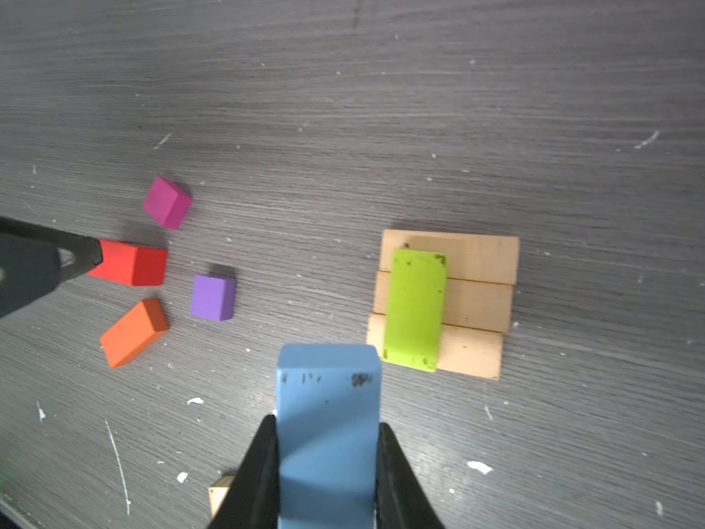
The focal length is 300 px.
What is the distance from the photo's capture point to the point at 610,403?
0.532 feet

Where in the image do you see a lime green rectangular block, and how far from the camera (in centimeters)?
[414,311], 16.4 centimeters

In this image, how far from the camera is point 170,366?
0.245 metres

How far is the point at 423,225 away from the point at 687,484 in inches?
6.91

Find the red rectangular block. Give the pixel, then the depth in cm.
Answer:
(132,264), 22.3 cm

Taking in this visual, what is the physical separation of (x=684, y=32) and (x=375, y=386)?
0.232 m

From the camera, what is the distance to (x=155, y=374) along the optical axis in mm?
249

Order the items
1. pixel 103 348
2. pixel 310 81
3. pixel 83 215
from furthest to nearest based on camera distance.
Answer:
pixel 83 215 → pixel 103 348 → pixel 310 81

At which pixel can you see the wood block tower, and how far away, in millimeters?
(463, 302), 172 millimeters

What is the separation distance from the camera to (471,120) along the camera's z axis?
18.8 cm

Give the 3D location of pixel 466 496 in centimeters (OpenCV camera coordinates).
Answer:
(6.7, 12.8, 17.9)

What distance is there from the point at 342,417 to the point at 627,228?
0.180 m

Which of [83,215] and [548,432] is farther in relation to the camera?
[83,215]

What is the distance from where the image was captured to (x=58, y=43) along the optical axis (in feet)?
1.016

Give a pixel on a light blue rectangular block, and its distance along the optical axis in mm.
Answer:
[327, 381], 79 mm

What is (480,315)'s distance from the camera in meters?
0.168

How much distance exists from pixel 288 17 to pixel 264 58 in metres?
0.034

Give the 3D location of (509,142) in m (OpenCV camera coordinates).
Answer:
(0.093, -0.068, 0.182)

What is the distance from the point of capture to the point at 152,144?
0.864ft

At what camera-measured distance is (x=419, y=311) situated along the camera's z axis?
0.163 m

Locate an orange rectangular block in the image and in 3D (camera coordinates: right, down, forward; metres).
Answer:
(134, 332), at (-0.181, 0.053, 0.238)
